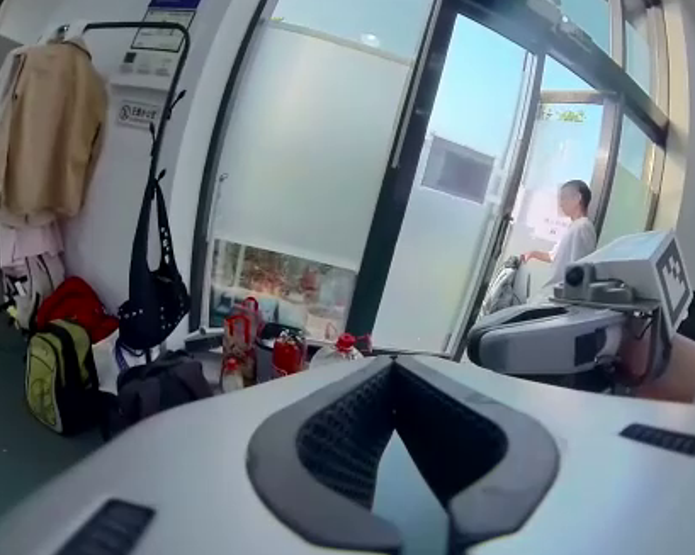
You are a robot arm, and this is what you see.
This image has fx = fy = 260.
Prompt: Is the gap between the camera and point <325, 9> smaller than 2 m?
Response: Yes

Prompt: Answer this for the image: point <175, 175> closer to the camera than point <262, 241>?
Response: Yes

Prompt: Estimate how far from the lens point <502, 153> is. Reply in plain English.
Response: Point <502, 153> lies at roughly 1.29 m from the camera.

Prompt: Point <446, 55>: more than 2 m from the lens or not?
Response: No

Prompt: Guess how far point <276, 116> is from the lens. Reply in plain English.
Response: Along the camera's viewing axis, point <276, 116> is 1.23 m out.

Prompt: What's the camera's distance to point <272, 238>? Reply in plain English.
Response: Point <272, 238> has a depth from the camera of 1.48 m.

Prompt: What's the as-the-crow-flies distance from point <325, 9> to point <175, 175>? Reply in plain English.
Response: A straight line from point <325, 9> to point <175, 175> would be 1.25 m long.

